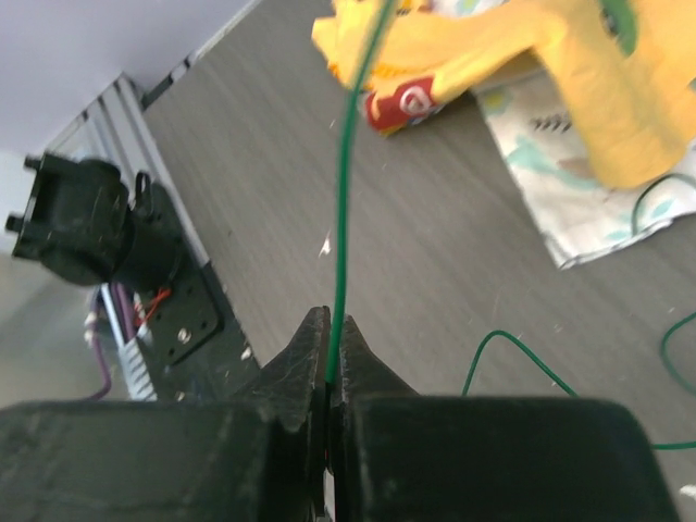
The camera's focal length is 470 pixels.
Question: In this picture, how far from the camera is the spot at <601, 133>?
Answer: 264mm.

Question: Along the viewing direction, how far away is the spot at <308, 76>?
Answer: 466mm.

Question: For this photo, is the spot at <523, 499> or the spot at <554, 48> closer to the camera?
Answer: The spot at <523, 499>.

